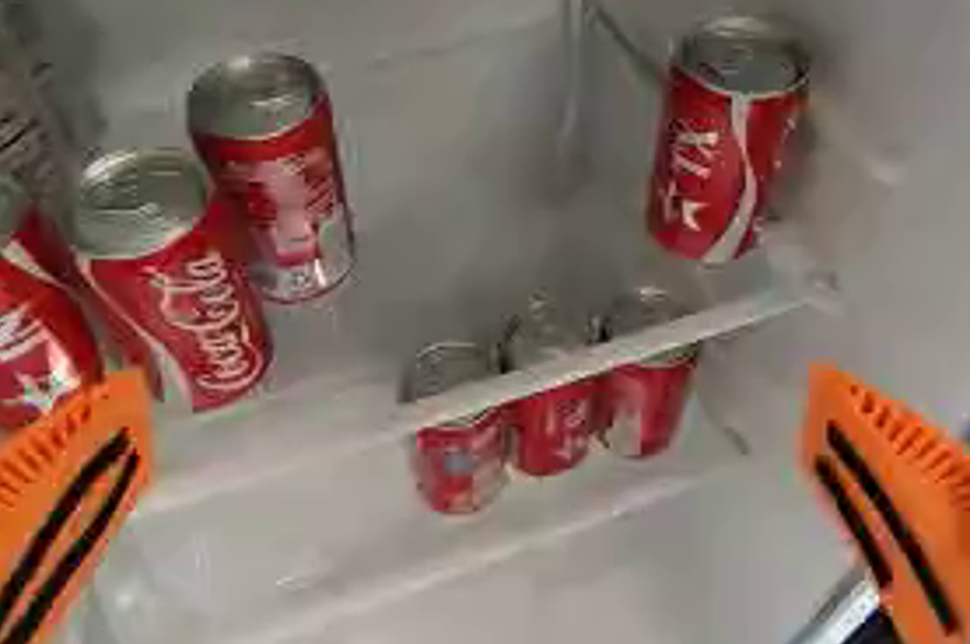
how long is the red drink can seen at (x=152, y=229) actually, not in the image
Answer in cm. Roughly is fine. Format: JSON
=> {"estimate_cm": 11}
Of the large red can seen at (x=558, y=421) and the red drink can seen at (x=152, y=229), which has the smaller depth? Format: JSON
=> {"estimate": "red drink can"}
